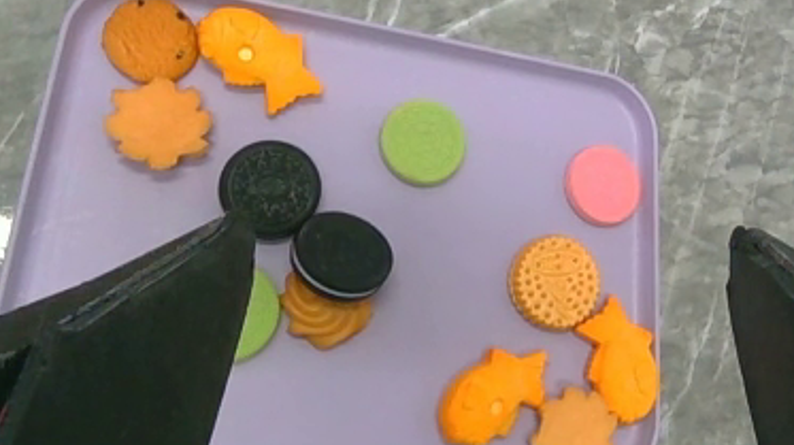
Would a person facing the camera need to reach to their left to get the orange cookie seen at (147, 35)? no
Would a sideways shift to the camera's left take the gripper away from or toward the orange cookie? toward
